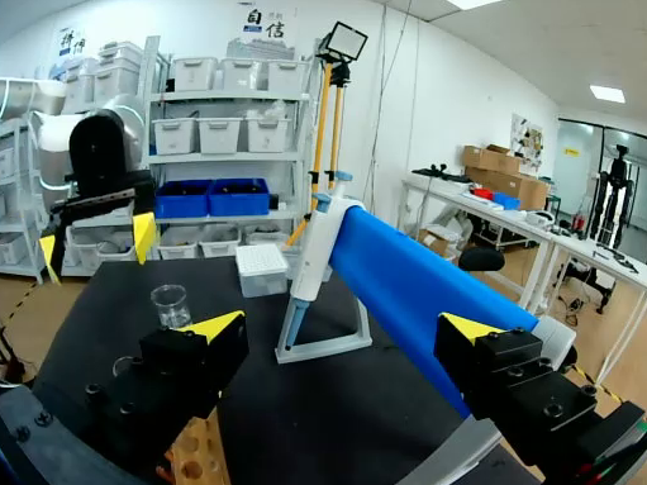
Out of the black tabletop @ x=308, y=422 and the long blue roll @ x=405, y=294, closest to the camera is the long blue roll.
